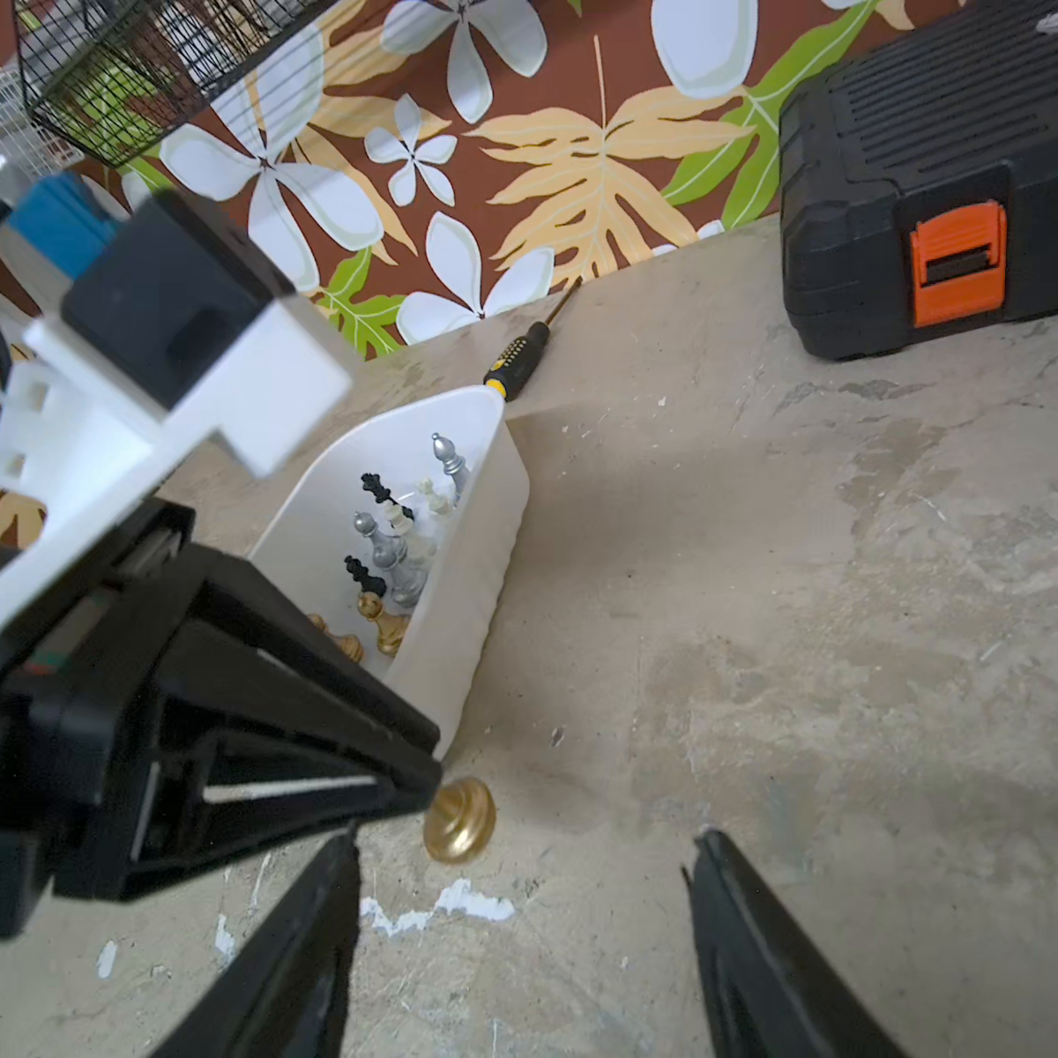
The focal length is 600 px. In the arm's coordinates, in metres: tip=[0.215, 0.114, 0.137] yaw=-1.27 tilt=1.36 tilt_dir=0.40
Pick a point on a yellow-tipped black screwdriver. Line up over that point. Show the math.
Yellow-tipped black screwdriver: pixel (504, 368)
Going straight down, the gripper lands at: (729, 1056)
Error right in the picture ≈ -0.067 m
Error up in the picture ≈ 0.406 m
Picture right, in the arm's axes = (cos(yaw), sin(yaw)) = (cos(-1.27), sin(-1.27)) = (0.296, -0.955)
Picture up, in the arm's axes = (-sin(yaw), cos(yaw)) = (0.955, 0.296)
Move = error right * picture right + error up * picture up = -0.067 * (0.296, -0.955) + 0.406 * (0.955, 0.296) = (0.368, 0.184) m
Target = tip + move = (0.215, 0.114) + (0.368, 0.184) = (0.583, 0.298) m
Distance to move = sqrt(0.368^2 + 0.184^2) = 0.411 m
Lined up before moving (within 0.02 m)? 0.411 >= 0.02, so no
